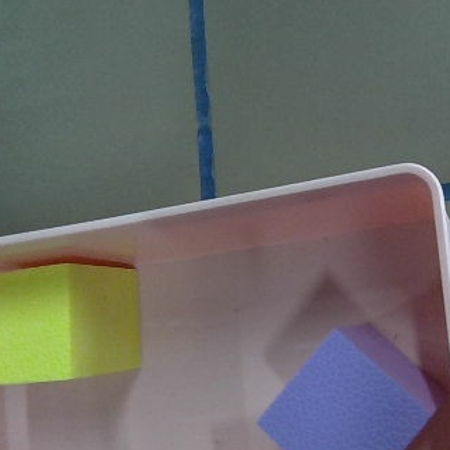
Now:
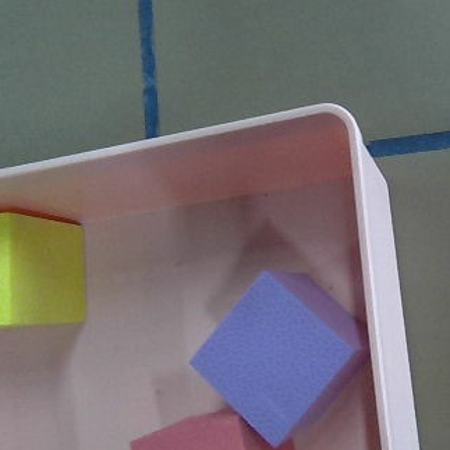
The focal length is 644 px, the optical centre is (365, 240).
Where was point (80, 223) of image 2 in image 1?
[134, 267]
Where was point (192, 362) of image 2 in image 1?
[260, 423]
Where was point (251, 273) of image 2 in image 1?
[311, 321]
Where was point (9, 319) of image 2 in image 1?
[68, 373]
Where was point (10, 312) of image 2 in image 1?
[69, 366]
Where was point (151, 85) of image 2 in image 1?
[205, 125]
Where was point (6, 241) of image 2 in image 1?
[64, 294]
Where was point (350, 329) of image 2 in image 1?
[421, 386]
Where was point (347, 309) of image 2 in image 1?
[414, 361]
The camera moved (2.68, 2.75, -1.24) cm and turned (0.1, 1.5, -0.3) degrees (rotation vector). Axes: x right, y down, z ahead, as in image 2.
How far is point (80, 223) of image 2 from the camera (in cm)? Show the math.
Match in image 1: (134, 267)
Lens distortion: small
Without the rotation = (134, 267) rotated by (-0.1, -1.5, 0.3) degrees = (115, 267)
Parallax in y = 267 − 223 = 44 px
Pixels from centre = 267 − 240 = 27 px
Depth = (focal length × move down − pixels from centre × move ahead) ÷ parallax = (644 × 2.75 − 27 × (-1.24)) ÷ 44 = (1771 − (-33.48)) ÷ 44 = 1804.48 ÷ 44 = 41.0 cm
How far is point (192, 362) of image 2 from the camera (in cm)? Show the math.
Match in image 1: (260, 423)
Lens distortion: small
Without the rotation = (260, 423) rotated by (-0.1, -1.5, 0.3) degrees = (242, 424)
Parallax in y = 424 − 362 = 62 px
Pixels from centre = 424 − 240 = 184 px
Depth = (focal length × move down − pixels from centre × move ahead) ÷ parallax = (644 × 2.75 − 184 × (-1.24)) ÷ 62 = (1771 − (-228.16)) ÷ 62 = 1999.16 ÷ 62 = 32.2 cm
